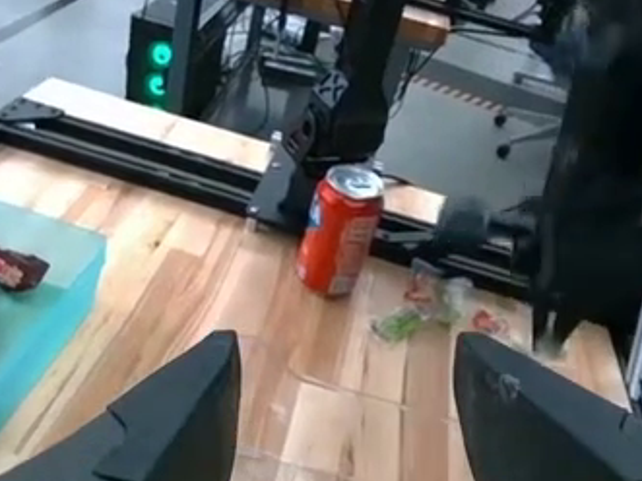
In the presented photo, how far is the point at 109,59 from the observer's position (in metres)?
3.028

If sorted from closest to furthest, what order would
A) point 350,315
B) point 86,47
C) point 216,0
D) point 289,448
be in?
point 289,448 → point 350,315 → point 216,0 → point 86,47

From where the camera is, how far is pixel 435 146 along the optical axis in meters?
3.078

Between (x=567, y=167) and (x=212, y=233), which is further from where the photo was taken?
(x=212, y=233)

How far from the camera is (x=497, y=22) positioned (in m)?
1.723

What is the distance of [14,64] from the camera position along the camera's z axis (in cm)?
274.5

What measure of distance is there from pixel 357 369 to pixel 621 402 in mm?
271

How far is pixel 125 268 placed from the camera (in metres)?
0.603

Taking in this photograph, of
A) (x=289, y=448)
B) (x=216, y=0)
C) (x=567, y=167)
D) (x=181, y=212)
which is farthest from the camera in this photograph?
(x=216, y=0)

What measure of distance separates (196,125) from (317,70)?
1.983 m

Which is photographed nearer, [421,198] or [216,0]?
[421,198]

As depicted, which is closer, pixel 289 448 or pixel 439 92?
pixel 289 448

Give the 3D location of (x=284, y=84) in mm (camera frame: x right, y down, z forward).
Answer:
(-163, -677, 2745)

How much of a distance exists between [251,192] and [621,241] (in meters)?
0.457

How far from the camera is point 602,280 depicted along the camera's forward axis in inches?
14.46

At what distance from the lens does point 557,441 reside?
73 mm

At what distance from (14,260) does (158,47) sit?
5.715ft

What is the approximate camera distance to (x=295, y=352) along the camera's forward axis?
1.870 feet

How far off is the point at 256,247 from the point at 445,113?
2917mm

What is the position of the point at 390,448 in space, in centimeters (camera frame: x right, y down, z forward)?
(5.6, 17.0, 50.9)

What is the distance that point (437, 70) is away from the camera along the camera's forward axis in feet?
12.897

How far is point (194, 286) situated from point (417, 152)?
248.1cm

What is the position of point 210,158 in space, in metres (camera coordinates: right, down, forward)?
(-0.137, -0.101, 0.772)
